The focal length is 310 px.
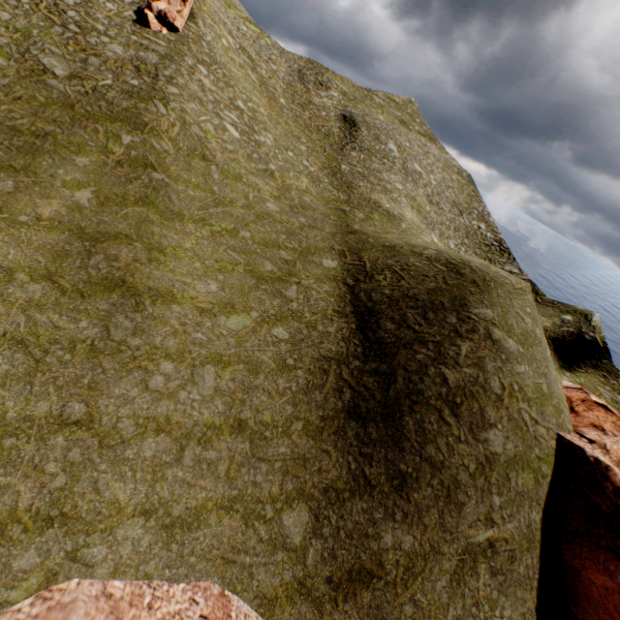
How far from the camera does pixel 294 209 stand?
26.0 m

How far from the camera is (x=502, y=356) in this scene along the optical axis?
692 inches

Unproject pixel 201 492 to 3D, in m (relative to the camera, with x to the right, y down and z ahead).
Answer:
(-4.55, 7.62, 12.93)

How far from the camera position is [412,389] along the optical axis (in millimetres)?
16312

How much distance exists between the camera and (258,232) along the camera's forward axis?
2184 centimetres

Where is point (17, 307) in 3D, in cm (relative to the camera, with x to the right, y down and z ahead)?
(-1237, -10, 1313)

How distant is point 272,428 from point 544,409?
1604 centimetres

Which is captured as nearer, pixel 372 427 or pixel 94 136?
pixel 372 427

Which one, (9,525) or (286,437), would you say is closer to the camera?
(9,525)

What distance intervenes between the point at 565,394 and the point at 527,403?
827 centimetres

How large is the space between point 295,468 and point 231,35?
46.4m

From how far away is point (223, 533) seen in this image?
12.6 m

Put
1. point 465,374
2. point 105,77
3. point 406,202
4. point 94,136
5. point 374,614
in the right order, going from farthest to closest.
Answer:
point 406,202, point 105,77, point 94,136, point 465,374, point 374,614

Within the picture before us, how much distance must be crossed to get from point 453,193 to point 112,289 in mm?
47215

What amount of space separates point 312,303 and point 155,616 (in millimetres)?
14976

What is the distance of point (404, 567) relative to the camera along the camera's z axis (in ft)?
44.3

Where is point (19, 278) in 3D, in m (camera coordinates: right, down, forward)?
(-12.77, -1.39, 13.65)

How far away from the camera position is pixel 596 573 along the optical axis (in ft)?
52.0

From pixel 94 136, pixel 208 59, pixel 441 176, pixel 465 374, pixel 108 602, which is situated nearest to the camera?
pixel 108 602

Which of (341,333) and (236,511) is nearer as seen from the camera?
(236,511)

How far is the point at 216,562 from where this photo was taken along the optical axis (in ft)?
39.7

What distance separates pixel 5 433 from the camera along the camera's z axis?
11.2 meters

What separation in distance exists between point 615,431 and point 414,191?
30.9m
